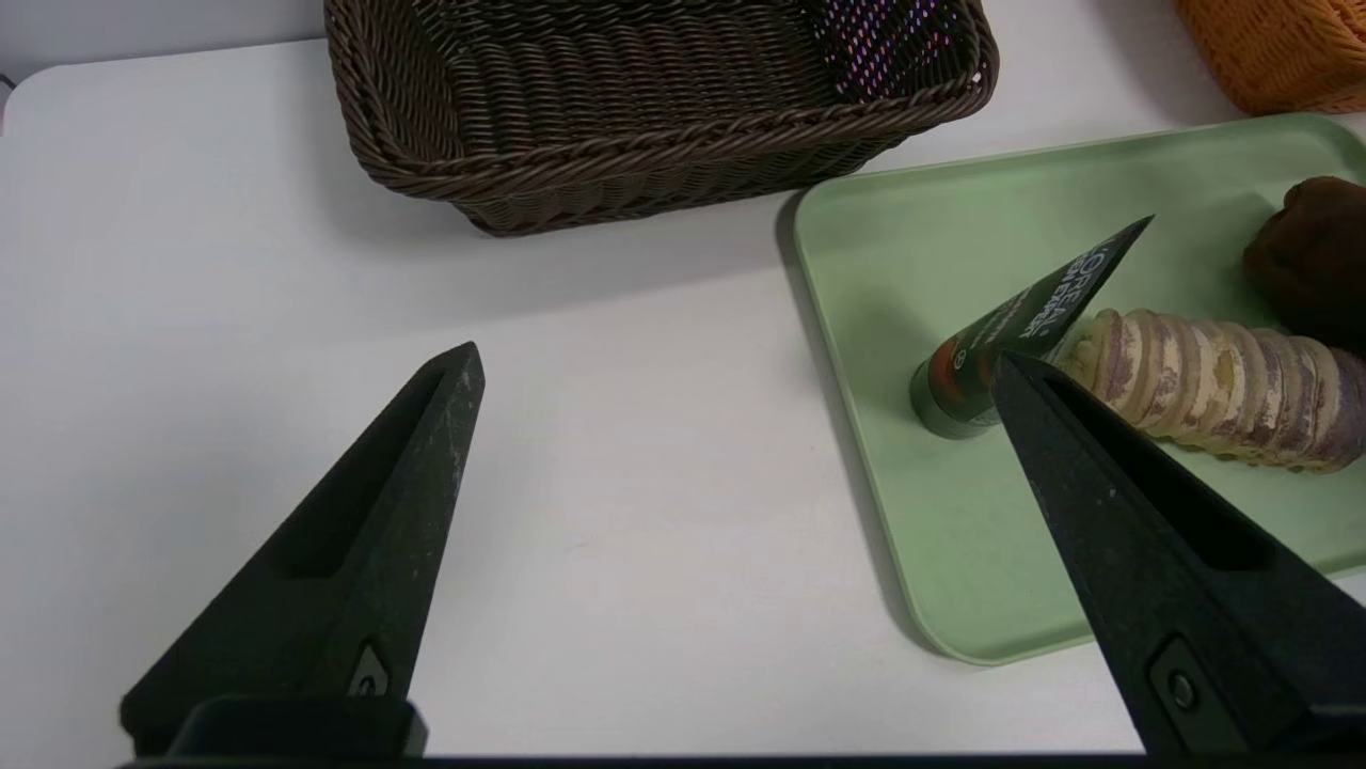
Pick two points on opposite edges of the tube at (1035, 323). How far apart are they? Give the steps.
Actual span ≈ 13.4 cm
Edges: (924, 425), (1152, 218)
Span in the image = √((1152 - 924)² + (425 - 218)²) = 308 px
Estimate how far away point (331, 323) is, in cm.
36.0
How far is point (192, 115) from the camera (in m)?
0.400
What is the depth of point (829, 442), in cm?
35.4
